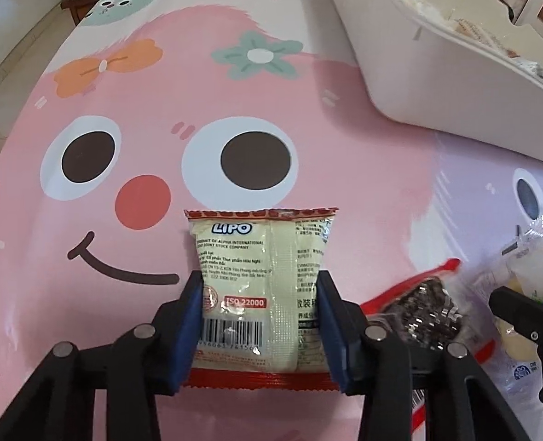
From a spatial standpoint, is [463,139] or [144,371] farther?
[463,139]

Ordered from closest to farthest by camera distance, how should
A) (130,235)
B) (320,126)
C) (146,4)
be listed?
1. (130,235)
2. (320,126)
3. (146,4)

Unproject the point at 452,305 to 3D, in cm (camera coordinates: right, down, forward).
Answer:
(9.3, 4.4, 12.0)

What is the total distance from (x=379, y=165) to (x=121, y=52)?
239 mm

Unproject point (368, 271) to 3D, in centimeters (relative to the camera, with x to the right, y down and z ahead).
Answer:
(5.2, 2.7, 14.4)

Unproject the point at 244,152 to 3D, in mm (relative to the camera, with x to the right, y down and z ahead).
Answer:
(-16, -40, 165)

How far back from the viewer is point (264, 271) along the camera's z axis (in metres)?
0.114

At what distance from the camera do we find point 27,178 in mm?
145

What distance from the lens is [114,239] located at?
0.138 metres

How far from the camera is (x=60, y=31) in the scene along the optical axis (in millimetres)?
1268

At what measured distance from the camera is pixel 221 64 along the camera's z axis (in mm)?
195

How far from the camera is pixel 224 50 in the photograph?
202 mm

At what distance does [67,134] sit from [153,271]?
0.128m

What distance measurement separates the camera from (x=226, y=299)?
0.108m

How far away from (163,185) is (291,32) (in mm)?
188

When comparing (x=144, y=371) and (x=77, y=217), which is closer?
(x=144, y=371)

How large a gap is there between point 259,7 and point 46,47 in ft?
6.687

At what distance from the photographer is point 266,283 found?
0.112 metres

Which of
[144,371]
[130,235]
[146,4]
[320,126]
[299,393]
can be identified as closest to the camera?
[144,371]

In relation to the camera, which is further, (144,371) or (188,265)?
(188,265)

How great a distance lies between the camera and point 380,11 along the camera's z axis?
0.140 m

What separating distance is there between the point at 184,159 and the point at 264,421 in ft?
0.493

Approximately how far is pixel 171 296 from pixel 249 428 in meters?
0.077
